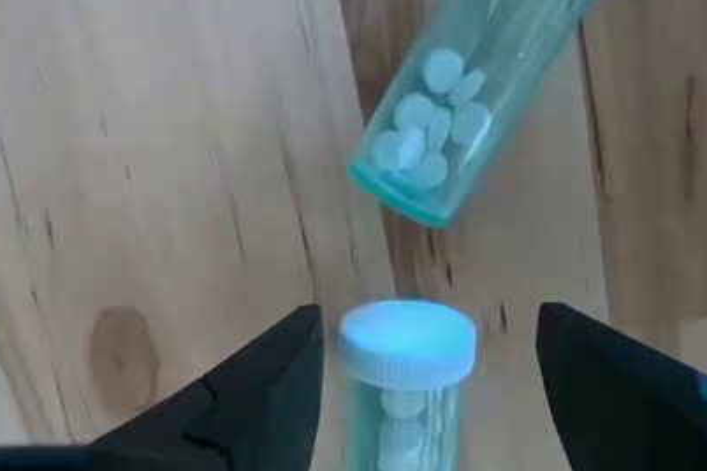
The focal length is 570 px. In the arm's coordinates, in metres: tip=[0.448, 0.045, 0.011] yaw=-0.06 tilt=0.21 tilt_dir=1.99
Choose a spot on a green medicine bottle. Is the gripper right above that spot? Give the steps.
Green medicine bottle: at (405, 422)
Where the gripper would land: (440, 325)
Error right in the image ≈ -0.007 m
Error up in the image ≈ -0.022 m
Image right, in the arm's axes = (cos(yaw), sin(yaw)) = (cos(-0.06), sin(-0.06)) = (0.998, -0.060)
Image up, in the arm's axes = (-sin(yaw), cos(yaw)) = (0.060, 0.998)
Move = error right × image right + error up × image up = -0.007 × (0.998, -0.060) + (-0.022) × (0.060, 0.998) = (-0.008, -0.022) m
Goal = tip + move = (0.448, 0.045) + (-0.008, -0.022) = (0.440, 0.023) m
Length of the move = √((-0.008)² + (-0.022)²) = 0.023 m
Lined up (within 0.02 m)? 0.023 ≥ 0.02, so no
